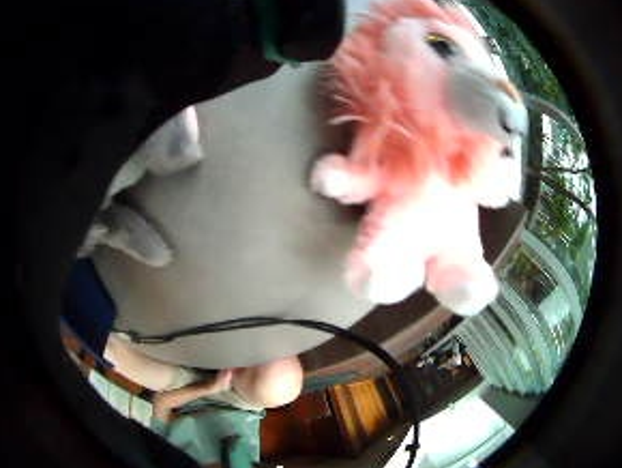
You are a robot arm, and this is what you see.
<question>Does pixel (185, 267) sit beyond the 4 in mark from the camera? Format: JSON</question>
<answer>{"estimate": true}</answer>
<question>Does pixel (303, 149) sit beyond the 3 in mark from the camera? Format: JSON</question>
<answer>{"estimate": true}</answer>
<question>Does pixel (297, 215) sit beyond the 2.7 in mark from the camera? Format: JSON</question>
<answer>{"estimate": true}</answer>
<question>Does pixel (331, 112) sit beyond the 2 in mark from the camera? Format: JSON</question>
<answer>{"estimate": true}</answer>
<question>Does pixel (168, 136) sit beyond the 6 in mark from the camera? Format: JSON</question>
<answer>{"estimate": false}</answer>
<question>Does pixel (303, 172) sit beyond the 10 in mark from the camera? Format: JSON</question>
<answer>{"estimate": false}</answer>
